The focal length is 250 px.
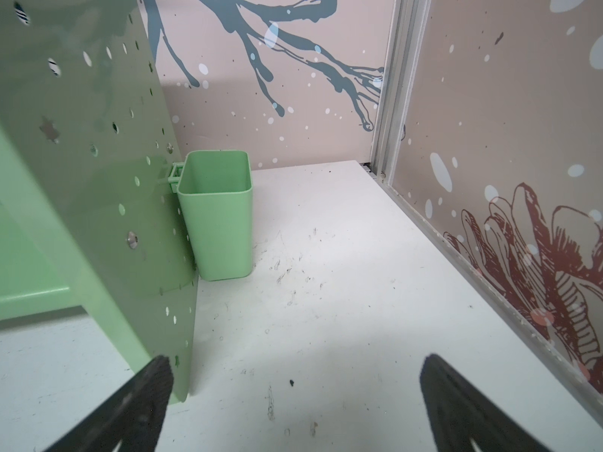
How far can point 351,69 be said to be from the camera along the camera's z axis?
433 mm

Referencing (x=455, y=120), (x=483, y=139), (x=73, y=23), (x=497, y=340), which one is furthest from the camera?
(x=455, y=120)

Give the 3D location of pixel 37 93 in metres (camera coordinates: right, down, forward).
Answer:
(-0.087, -0.041, 0.082)

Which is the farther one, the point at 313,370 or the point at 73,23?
the point at 313,370

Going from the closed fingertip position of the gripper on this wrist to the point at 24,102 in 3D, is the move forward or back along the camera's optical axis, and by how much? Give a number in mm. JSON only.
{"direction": "back", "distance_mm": 19}

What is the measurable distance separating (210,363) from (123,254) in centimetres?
12.1

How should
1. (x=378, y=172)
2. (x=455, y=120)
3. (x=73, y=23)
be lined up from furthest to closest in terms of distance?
(x=378, y=172)
(x=455, y=120)
(x=73, y=23)

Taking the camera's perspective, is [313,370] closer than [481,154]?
Yes

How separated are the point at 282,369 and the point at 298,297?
68 mm

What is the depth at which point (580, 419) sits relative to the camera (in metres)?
0.182

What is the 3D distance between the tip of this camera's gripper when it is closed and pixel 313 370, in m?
0.123

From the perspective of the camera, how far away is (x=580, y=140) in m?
0.217

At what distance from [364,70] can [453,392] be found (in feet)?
1.551

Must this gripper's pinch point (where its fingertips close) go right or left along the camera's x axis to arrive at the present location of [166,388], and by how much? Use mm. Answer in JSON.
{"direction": "left", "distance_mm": 45}

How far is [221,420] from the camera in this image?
0.177m

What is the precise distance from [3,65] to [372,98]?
485mm

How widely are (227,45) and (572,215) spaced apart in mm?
456

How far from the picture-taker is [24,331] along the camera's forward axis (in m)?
0.224

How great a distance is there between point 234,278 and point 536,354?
276 mm

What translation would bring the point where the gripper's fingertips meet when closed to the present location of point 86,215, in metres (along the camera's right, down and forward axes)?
(-0.083, -0.053, 0.005)

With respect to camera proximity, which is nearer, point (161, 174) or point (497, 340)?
point (161, 174)

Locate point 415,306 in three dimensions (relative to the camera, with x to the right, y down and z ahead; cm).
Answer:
(11.1, 7.4, 25.2)

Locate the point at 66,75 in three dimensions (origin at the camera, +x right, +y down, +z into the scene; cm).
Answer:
(-9.3, -5.6, 9.8)

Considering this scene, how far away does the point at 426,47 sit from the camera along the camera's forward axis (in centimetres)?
37.2

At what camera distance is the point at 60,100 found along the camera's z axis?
0.304 ft

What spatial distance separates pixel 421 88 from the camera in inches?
15.50

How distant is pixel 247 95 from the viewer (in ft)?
1.390
